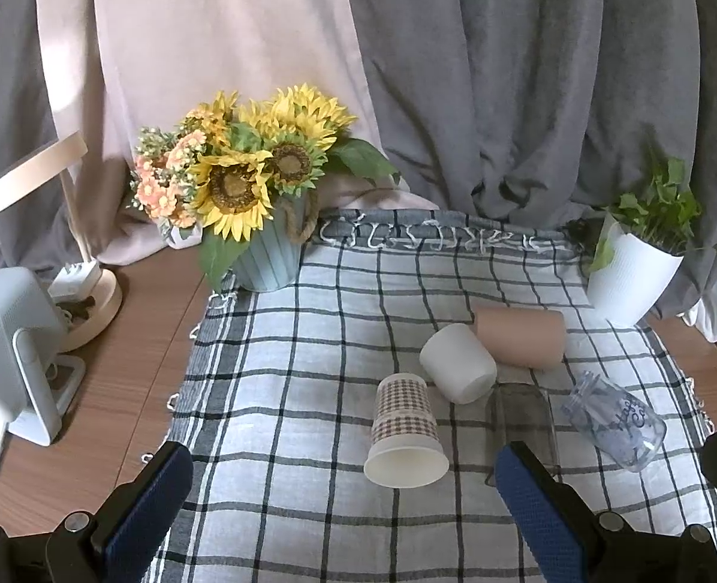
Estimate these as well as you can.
Question: I need to know which is nearer the camera, the spot at (639, 300) or the white cup at (456, 363).
Answer: The white cup at (456, 363) sits closer.

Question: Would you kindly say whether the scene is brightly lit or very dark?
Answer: Brightly lit.

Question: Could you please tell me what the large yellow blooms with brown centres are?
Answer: Sunflowers.

Question: camera to the spot at (131, 246) distance pls
Answer: It's roughly 601 mm from the lens.

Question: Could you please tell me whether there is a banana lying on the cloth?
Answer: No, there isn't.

Question: Find the depth of the pink cup at (520, 337).
Answer: Roughly 383 mm.

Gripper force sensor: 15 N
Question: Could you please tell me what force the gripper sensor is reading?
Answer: 15 N.

Question: I want to know how far the white pot at (635, 268) is from the camera.
Answer: Looks like 408 mm.

